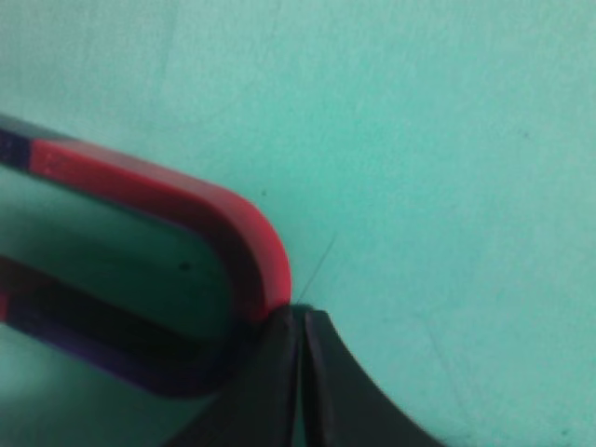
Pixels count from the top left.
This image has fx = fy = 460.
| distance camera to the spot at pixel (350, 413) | 7 cm. |
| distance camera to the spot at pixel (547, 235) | 10 cm. |
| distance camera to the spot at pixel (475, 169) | 10 cm. |
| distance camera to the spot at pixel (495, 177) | 10 cm. |
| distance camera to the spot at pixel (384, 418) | 7 cm. |
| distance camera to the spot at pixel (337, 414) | 7 cm. |
